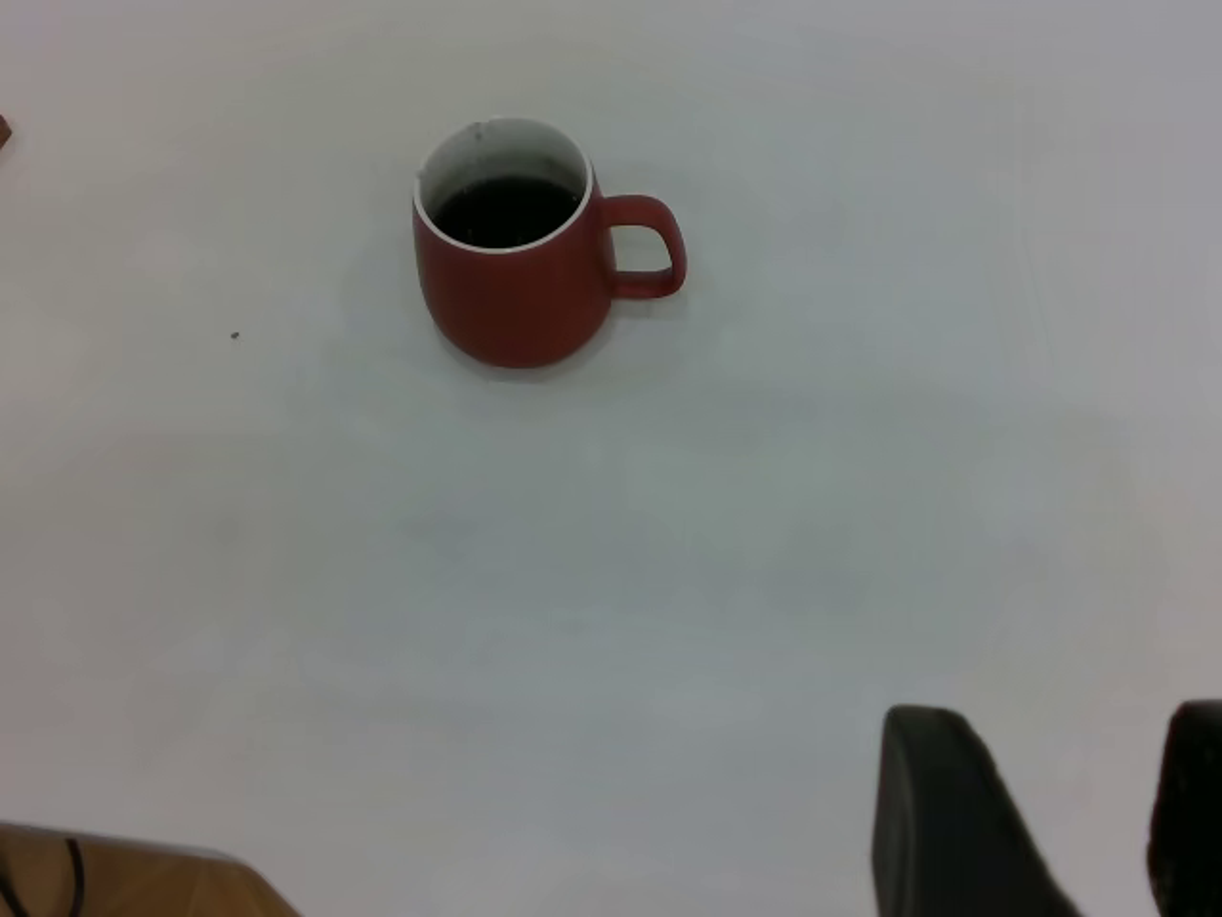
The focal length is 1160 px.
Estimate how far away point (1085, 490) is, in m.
0.546
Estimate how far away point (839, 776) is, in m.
0.479
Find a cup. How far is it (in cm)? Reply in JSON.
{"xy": [512, 268], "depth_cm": 50.5}
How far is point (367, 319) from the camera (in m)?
0.600
